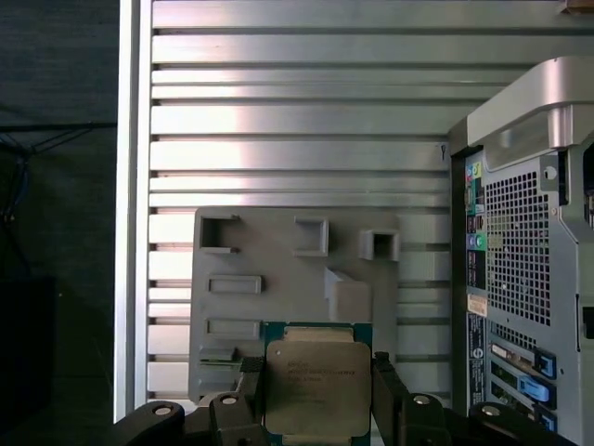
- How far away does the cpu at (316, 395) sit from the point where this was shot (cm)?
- ~14.9 centimeters
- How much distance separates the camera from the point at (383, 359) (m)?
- ~0.153 meters
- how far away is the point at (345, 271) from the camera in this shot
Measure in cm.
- ~39.1 centimeters
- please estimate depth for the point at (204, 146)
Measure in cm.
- ~40.4 centimeters
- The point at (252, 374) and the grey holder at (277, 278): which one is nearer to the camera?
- The point at (252, 374)
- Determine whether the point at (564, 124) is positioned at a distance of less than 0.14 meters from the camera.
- No
